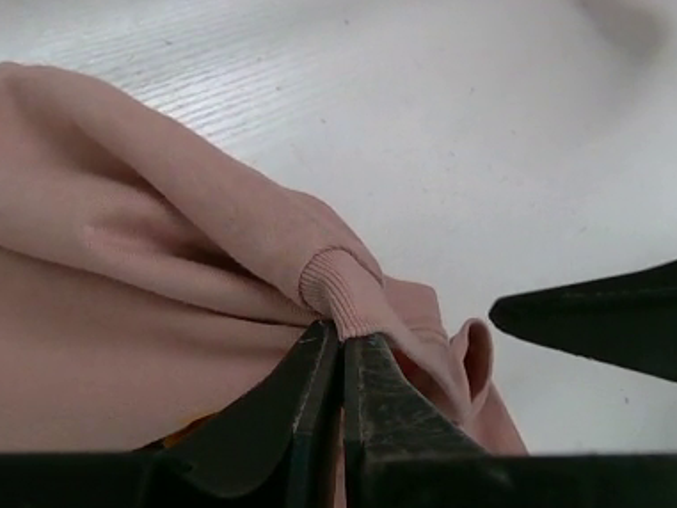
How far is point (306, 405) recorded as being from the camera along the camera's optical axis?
9.5cm

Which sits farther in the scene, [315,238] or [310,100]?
[310,100]

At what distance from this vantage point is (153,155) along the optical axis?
0.16 metres

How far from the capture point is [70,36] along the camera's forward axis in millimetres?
314

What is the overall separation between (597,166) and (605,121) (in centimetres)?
3.5

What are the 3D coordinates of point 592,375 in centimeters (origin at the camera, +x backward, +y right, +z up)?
(-41.6, 15.5, -7.4)

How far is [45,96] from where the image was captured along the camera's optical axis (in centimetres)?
17.7

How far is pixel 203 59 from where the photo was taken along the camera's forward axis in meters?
0.34

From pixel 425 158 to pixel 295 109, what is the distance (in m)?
0.08

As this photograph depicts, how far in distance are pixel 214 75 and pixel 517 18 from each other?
0.21 m

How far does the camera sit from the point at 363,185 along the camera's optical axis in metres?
0.37

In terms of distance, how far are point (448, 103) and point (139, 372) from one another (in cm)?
27.4

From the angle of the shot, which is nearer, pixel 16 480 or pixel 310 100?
pixel 16 480

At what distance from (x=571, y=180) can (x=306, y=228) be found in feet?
1.08

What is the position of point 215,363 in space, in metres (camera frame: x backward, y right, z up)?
(-0.176, -0.031, -0.027)

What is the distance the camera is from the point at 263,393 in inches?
3.95

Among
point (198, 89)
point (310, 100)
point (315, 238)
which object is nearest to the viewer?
point (315, 238)

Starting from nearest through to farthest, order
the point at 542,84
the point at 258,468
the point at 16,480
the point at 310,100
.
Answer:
the point at 16,480 → the point at 258,468 → the point at 310,100 → the point at 542,84

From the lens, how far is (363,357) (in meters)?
0.12

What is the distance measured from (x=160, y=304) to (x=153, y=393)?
0.086ft

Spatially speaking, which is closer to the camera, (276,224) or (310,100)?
(276,224)

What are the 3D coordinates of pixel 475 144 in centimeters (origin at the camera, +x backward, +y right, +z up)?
(-40.7, 8.1, 6.4)

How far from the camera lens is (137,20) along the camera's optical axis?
329 mm
